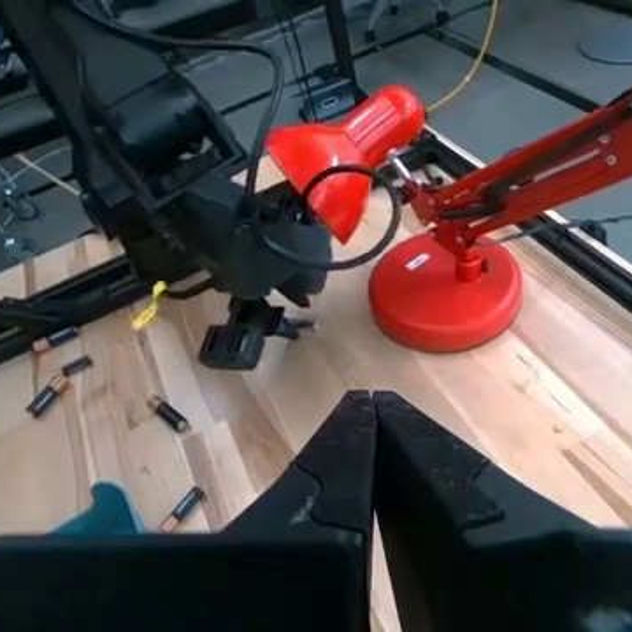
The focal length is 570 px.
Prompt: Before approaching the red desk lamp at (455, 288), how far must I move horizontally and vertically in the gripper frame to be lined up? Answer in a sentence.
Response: Aligning the claw with the red desk lamp at (455, 288) in the tool frame takes 11 cm right and 10 cm down.

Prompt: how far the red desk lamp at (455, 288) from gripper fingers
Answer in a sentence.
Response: Measured at the fingertips, my distance to the red desk lamp at (455, 288) is 44 cm.

